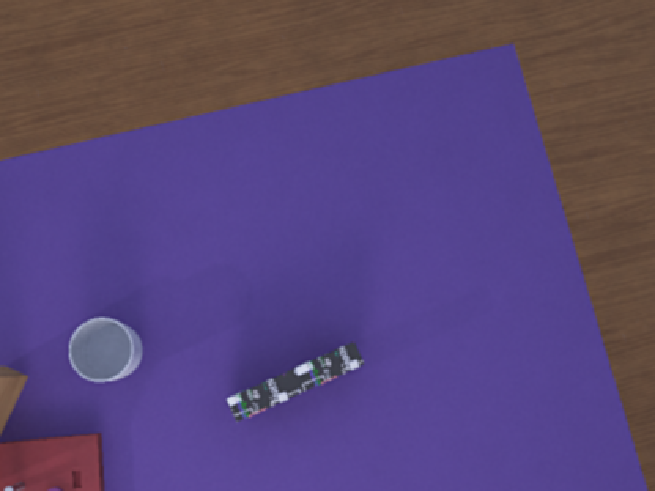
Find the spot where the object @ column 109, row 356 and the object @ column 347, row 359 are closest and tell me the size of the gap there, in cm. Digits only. 11.2
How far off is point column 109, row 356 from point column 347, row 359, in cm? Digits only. 27.8
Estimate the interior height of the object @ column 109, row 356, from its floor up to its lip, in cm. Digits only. 5.1
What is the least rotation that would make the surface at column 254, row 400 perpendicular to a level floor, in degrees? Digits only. 90
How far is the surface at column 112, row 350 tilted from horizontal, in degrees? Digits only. 0
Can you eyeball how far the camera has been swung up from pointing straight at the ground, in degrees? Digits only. 12
